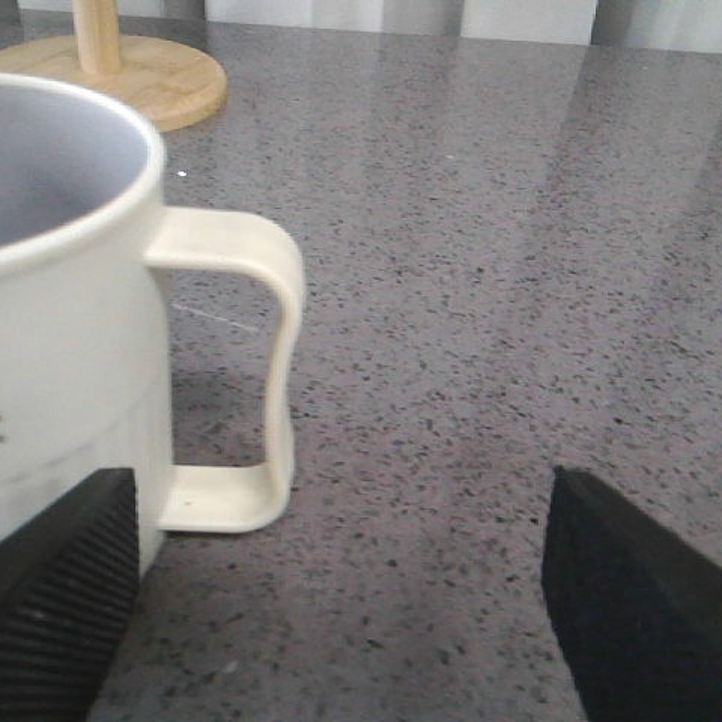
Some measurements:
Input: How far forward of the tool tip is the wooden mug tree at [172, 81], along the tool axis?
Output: Something like 32.9 cm.
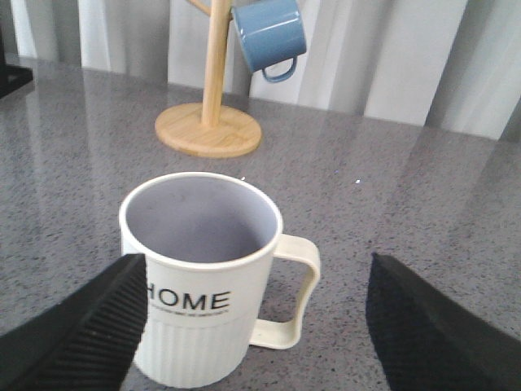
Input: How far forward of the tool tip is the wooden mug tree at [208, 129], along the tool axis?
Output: Something like 38.9 cm.
